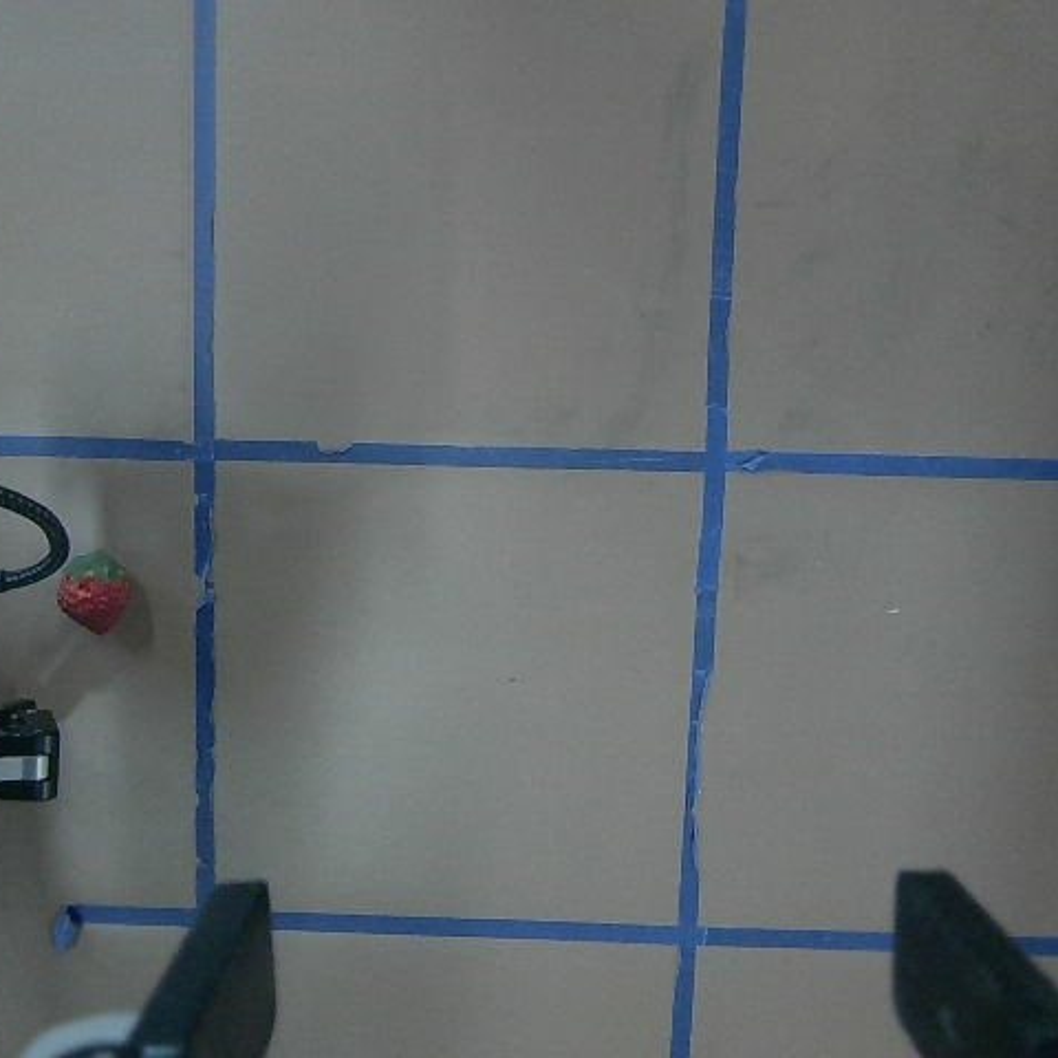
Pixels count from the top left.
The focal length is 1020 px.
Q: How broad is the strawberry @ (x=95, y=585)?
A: 3.2 centimetres
